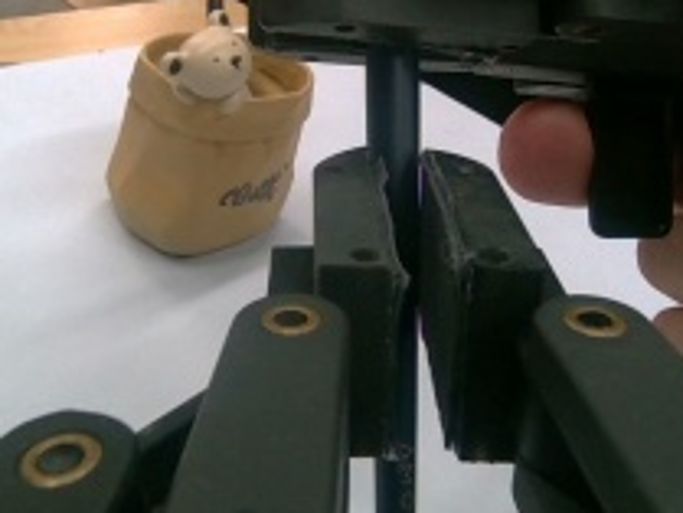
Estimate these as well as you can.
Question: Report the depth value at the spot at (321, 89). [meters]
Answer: approximately 0.474 meters

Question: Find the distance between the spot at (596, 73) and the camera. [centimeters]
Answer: approximately 12.8 centimeters

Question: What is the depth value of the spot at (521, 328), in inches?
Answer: approximately 3.2 inches

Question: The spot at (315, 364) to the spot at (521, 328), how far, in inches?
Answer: approximately 1.0 inches

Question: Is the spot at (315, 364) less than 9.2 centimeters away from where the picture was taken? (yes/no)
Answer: yes

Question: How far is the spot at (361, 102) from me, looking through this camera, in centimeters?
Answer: approximately 47.2 centimeters

